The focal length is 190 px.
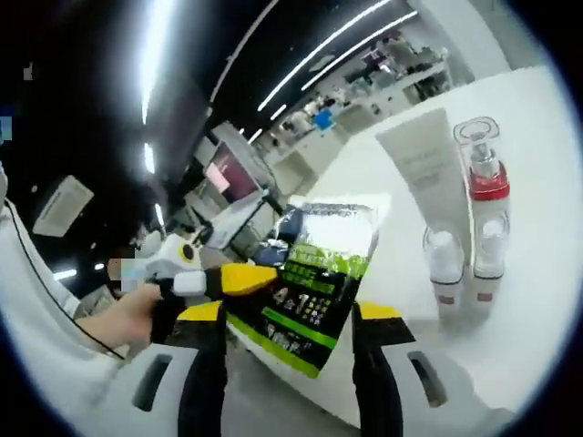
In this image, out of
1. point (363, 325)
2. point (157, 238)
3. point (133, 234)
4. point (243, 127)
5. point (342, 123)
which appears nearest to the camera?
point (363, 325)

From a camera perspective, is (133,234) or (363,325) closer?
(363,325)

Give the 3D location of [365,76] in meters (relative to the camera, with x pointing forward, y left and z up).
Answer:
(3.360, -1.825, 3.356)

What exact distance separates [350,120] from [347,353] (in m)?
2.108

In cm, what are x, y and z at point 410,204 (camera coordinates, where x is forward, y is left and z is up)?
(31.9, -23.5, 2.9)

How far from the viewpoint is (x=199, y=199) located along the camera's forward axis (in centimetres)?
461.5

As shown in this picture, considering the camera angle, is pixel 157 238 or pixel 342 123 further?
pixel 342 123

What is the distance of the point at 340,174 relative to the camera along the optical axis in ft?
2.336

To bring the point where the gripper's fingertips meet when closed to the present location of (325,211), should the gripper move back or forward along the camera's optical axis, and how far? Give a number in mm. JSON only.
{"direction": "forward", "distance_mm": 46}

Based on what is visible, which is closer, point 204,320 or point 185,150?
point 204,320

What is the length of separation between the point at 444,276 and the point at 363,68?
5041 millimetres

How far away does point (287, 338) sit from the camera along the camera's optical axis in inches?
5.10

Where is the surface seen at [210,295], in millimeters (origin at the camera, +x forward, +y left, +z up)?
(154, 69, -68)

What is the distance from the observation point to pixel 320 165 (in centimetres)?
290.6

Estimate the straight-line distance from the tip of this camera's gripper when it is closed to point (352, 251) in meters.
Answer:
0.051

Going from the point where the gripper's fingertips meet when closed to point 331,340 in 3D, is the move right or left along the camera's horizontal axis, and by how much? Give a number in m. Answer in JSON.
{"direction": "right", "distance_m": 0.019}

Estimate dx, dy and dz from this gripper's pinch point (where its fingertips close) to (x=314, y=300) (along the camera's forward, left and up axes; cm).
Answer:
(0.9, -0.9, -0.7)

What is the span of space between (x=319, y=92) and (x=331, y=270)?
5161 millimetres

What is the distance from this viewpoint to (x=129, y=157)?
222.2 cm

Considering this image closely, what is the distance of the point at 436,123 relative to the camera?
3.53 inches

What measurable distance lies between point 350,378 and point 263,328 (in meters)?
0.134

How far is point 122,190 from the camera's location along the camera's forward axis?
264.7 centimetres

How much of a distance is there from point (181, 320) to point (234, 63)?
12.410 ft

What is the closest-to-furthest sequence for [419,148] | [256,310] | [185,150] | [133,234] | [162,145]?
[419,148]
[256,310]
[185,150]
[162,145]
[133,234]

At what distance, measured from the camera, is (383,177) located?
46.6 centimetres

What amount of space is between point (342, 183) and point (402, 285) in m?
0.466

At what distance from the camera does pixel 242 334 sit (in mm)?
357
